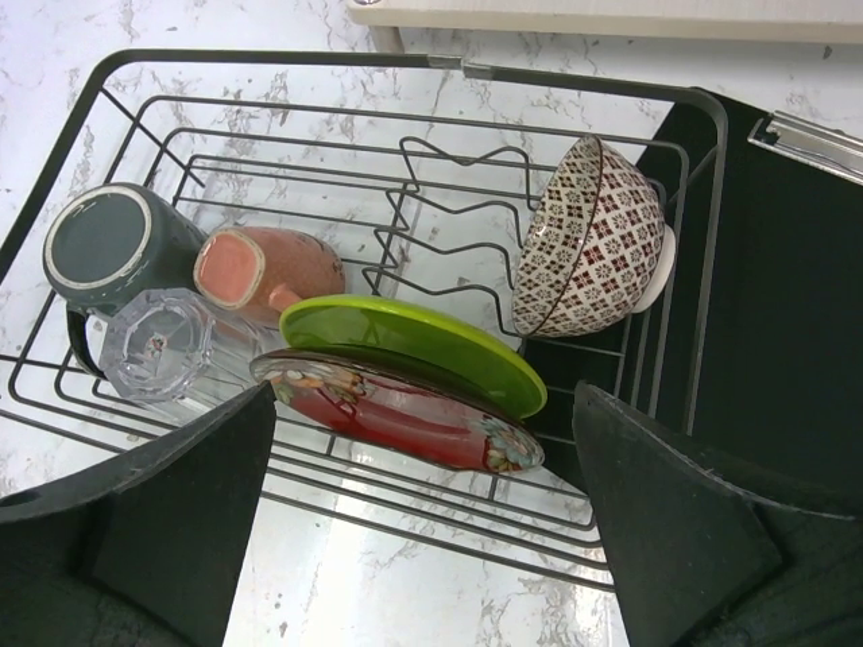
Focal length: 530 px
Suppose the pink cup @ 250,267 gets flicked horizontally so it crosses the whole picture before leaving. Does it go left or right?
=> Right.
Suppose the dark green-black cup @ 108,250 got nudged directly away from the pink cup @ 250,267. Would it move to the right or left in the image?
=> Left.
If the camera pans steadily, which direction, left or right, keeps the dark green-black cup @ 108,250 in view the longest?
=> Left.
